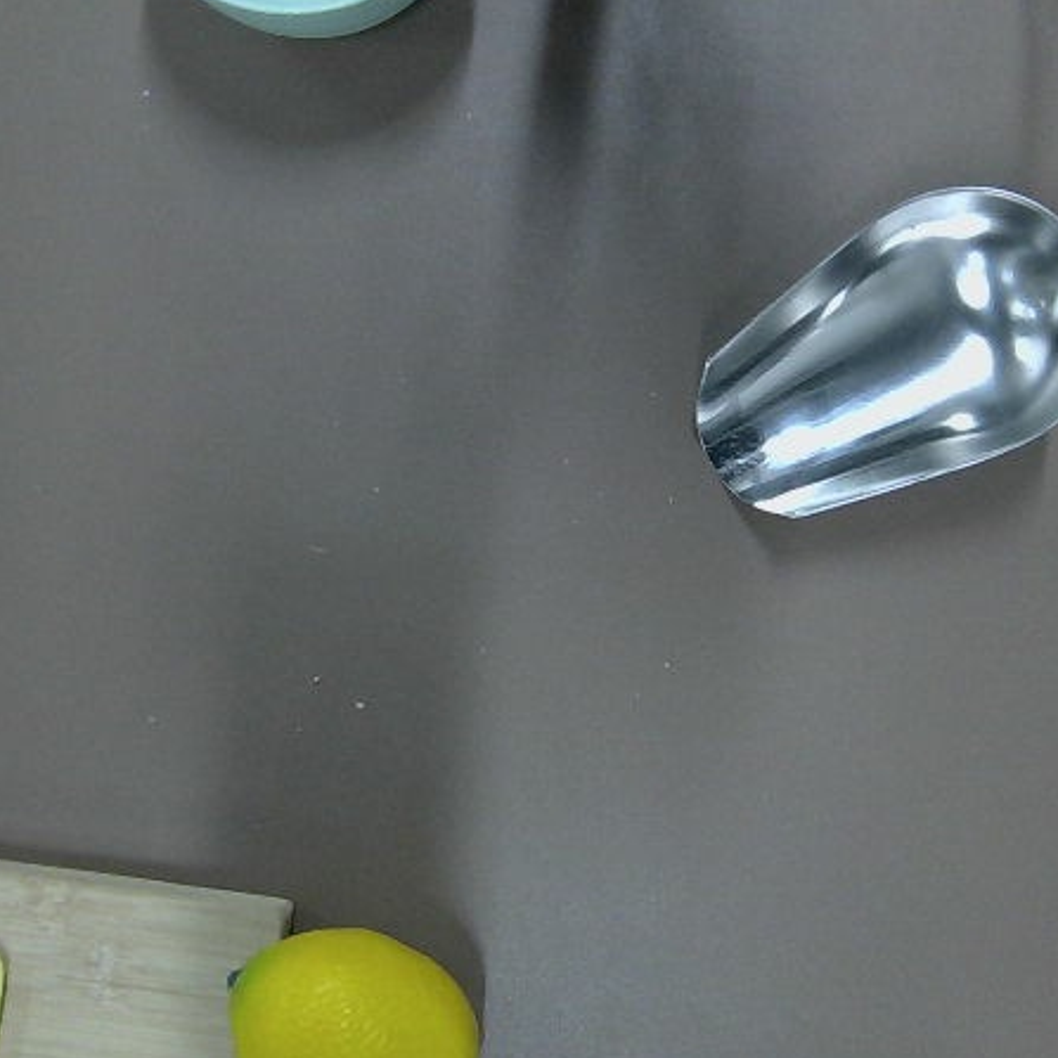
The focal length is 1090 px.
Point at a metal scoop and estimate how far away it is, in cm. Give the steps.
Position in the image: (940, 339)
Edge pixels: (971, 188), (1055, 424)
Span in pixels = √((1055 - 971)² + (424 - 188)²) = 251 px
Physical span ≈ 9.1 cm
Distance = focal length × physical span / span in pixels = 1090 × 9.1 / 251 = 39.5 cm
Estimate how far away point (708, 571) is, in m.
0.42
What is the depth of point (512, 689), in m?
0.42
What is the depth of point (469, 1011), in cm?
37.6
